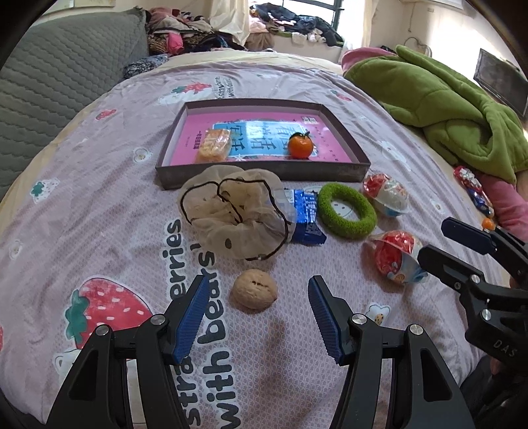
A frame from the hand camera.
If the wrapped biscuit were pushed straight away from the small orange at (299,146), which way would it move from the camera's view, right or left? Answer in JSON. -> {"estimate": "left"}
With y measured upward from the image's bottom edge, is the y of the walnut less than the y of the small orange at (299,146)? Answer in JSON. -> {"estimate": "yes"}
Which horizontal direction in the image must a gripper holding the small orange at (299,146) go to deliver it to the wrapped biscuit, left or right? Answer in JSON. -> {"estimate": "left"}
